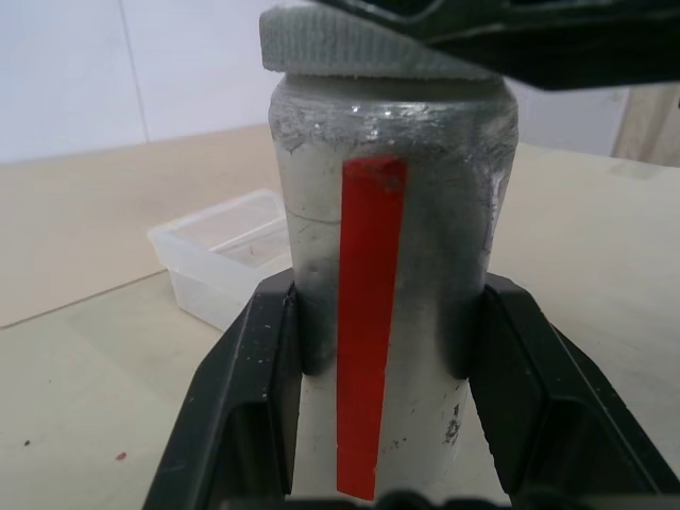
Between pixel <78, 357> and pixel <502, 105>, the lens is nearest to pixel <502, 105>.
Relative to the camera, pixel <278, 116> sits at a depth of 67 mm.
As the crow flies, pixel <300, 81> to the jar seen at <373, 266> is 31 mm.
